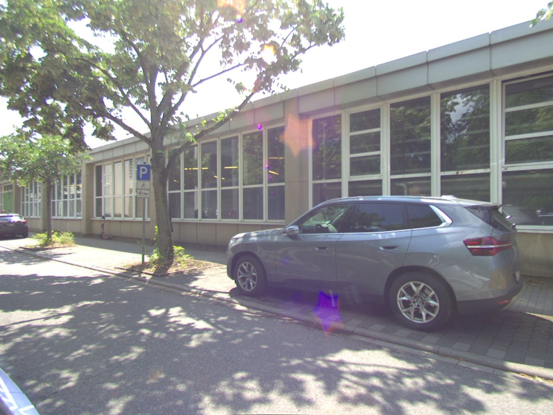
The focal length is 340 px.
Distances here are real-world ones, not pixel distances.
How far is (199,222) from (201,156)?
2552mm

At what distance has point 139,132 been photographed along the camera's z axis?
9.38m

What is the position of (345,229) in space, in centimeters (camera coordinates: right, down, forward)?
(99, 30, 491)

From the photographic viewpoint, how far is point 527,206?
22.6 ft

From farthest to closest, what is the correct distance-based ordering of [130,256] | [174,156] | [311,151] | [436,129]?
[130,256], [311,151], [174,156], [436,129]

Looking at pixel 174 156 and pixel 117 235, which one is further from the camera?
pixel 117 235

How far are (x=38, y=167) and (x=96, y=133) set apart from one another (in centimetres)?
553

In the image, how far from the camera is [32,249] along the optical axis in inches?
565

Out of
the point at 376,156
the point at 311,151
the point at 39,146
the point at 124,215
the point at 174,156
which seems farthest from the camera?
the point at 124,215

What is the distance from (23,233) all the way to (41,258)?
411 inches

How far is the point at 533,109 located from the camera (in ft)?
23.3

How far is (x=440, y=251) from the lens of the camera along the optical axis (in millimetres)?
4048

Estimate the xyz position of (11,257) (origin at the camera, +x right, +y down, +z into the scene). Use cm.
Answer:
(-962, 177, 1238)

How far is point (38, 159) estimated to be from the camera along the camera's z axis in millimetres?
13820

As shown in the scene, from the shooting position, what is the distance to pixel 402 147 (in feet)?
28.9

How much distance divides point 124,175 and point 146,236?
391 cm

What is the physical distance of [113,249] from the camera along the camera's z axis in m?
13.9

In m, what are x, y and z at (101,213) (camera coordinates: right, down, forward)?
(-9.81, 0.33, 19.24)

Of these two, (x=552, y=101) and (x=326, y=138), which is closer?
(x=552, y=101)

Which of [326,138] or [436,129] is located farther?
[326,138]

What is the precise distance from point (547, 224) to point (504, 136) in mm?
1877

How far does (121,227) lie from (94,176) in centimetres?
470

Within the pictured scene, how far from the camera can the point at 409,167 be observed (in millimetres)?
8637
